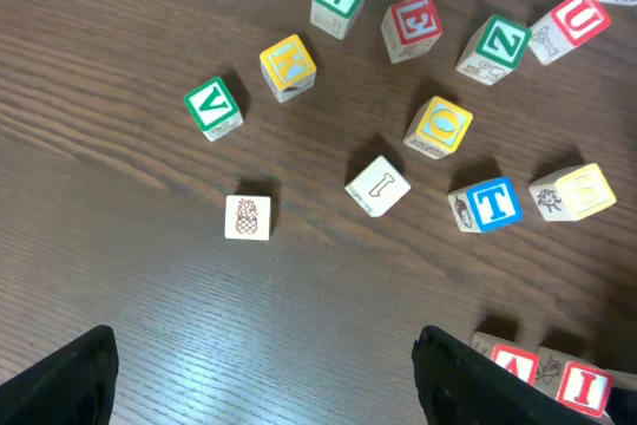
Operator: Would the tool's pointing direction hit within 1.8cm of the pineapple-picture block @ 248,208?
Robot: no
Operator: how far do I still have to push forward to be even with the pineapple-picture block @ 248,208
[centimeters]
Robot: The approach depth from the fingertips to the pineapple-picture block @ 248,208 is about 16.6cm.
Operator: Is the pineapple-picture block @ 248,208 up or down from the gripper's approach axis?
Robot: In the tool frame, the vertical direction toward the pineapple-picture block @ 248,208 is down.
